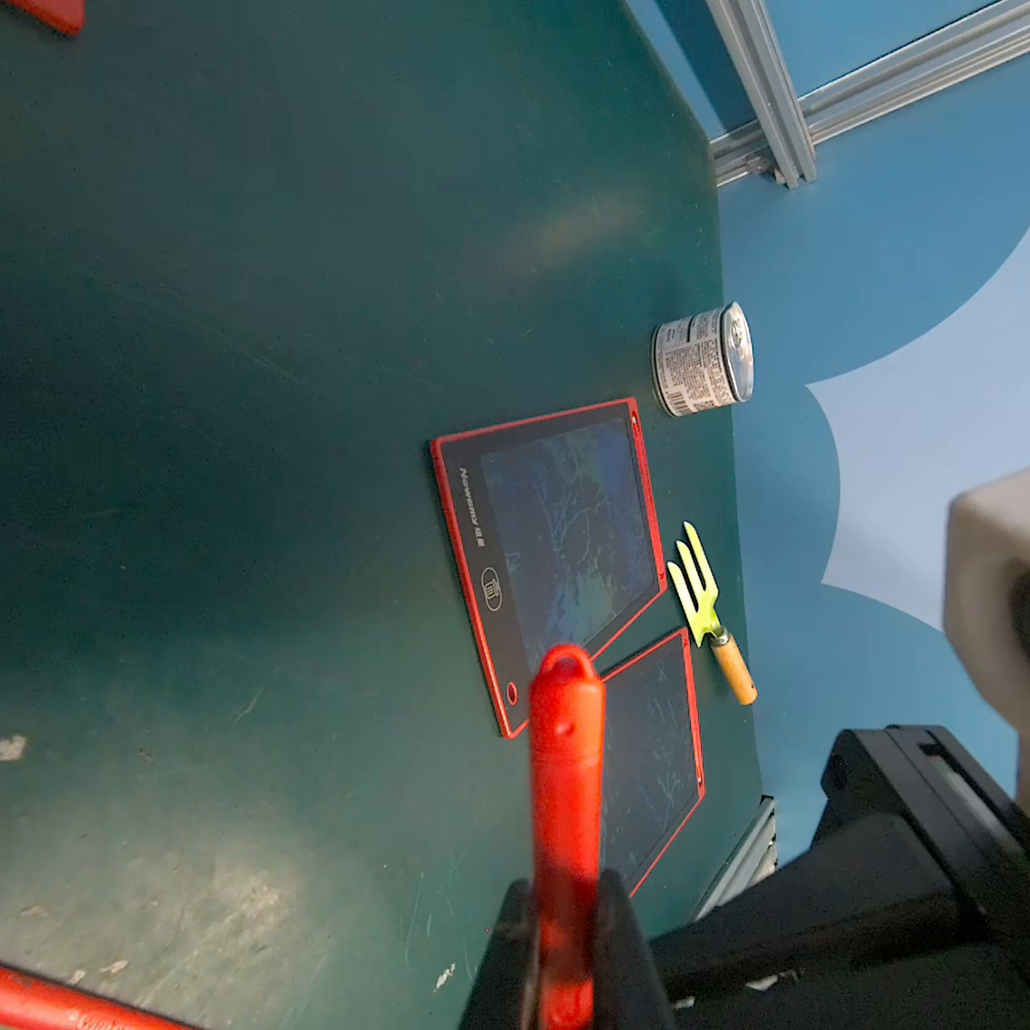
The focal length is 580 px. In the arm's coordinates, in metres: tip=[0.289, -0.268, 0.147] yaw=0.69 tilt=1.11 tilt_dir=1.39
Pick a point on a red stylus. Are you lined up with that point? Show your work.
Red stylus: at (565, 758)
Spot straight below the gripper: (180, 788)
Offset right in the image ≈ -0.017 m (as if seen from straight overhead; perspective puts the point's pixel right of the landing spot)
Offset up in the image ≈ 0.023 m
Image right, in the arm's axes = (cos(yaw), sin(yaw)) = (cos(0.69), sin(0.69)) = (0.771, 0.637)
Image up, in the arm's axes = (-sin(yaw), cos(yaw)) = (-0.637, 0.771)
Move = offset right * image right + offset up * image up = -0.017 * (0.771, 0.637) + 0.023 * (-0.637, 0.771) = (-0.028, 0.007) m
Target = tip + move = (0.289, -0.268) + (-0.028, 0.007) = (0.261, -0.261) m
Distance to move = sqrt((-0.028)^2 + 0.007^2) = 0.029 m
Lined up (within 0.02 m)? 0.029 >= 0.02, so no
